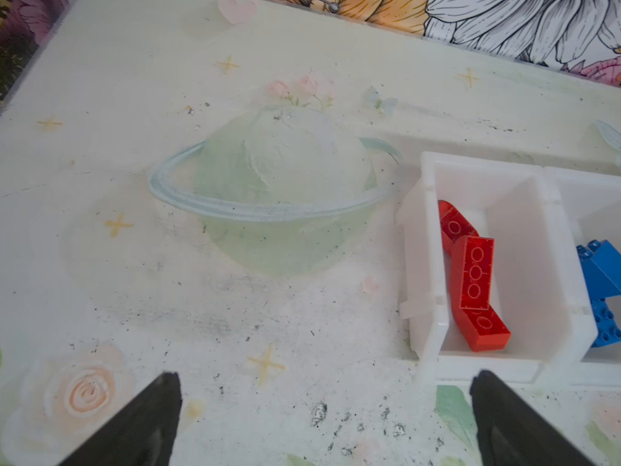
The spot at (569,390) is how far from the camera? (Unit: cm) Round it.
I'd say 29 cm.

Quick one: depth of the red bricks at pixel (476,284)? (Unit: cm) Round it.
29 cm from the camera.

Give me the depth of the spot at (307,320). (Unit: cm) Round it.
Looks like 29 cm.

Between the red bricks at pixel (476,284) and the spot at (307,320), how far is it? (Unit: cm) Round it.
16 cm

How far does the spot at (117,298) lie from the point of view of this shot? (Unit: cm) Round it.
About 29 cm from the camera.

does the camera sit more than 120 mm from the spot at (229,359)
Yes

